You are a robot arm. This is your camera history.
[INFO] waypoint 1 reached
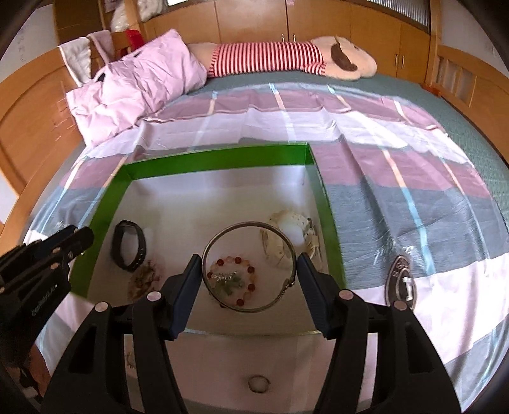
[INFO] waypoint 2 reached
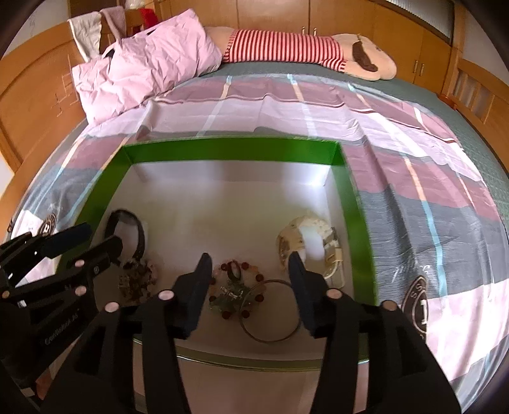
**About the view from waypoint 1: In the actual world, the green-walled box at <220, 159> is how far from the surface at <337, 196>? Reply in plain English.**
About 17.0 centimeters.

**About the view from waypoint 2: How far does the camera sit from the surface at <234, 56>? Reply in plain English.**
The surface at <234, 56> sits about 67.2 centimeters away.

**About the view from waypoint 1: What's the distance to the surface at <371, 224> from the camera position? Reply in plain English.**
Around 22.2 centimeters.

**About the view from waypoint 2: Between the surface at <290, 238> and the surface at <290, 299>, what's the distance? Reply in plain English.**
Best guess: 6.1 centimeters.

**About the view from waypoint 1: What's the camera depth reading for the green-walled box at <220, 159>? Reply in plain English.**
Estimated at 24.7 centimeters.

